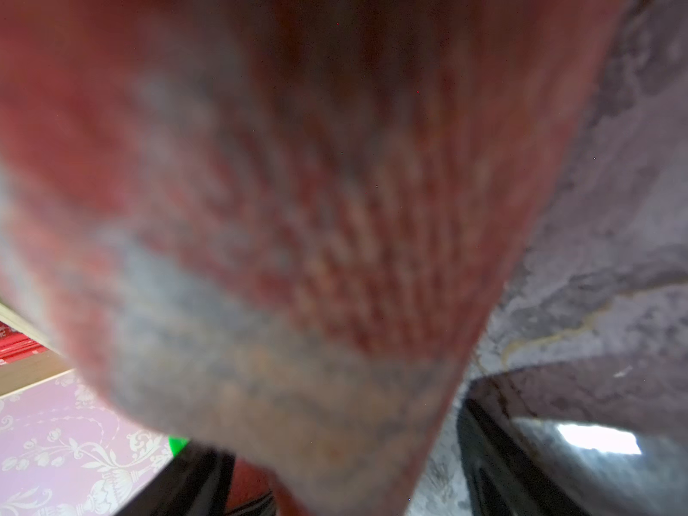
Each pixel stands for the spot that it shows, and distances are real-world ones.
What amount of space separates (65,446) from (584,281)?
1.013 meters

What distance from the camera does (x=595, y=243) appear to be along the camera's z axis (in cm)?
6.1

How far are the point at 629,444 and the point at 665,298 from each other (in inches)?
1.33

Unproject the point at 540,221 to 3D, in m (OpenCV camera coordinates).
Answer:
(0.046, -0.008, 0.068)

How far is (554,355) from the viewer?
2.89 inches

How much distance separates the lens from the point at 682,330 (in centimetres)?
5.4

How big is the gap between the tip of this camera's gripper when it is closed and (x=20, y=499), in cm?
96.3

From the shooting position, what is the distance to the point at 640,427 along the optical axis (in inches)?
2.48

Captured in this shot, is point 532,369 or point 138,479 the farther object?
point 138,479

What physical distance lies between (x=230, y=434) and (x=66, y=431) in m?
0.952

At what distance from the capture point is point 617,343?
6.2cm

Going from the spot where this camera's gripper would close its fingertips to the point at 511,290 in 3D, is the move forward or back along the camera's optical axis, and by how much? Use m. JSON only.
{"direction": "back", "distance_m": 0.018}

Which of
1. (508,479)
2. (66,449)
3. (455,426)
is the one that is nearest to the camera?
(508,479)

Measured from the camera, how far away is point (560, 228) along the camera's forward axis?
0.065 metres

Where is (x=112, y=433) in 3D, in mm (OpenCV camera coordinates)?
(-570, 402, 719)

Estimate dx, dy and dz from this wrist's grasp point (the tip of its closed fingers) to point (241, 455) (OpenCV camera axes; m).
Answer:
(-0.024, -0.008, -0.030)

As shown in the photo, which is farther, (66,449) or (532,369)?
(66,449)

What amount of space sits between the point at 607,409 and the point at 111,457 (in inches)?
38.60

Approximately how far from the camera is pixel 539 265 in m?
0.071

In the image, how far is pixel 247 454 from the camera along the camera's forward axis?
0.214ft

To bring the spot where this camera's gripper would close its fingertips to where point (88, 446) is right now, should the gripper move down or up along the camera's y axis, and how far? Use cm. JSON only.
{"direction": "down", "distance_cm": 36.8}

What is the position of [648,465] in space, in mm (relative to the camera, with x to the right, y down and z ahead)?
(66, 42, 64)

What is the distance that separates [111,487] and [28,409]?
10.01 inches

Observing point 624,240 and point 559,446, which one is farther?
point 559,446

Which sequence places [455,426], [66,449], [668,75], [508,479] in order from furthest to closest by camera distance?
[66,449] → [455,426] → [508,479] → [668,75]

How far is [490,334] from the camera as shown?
0.284ft

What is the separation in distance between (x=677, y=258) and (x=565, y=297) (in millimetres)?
20
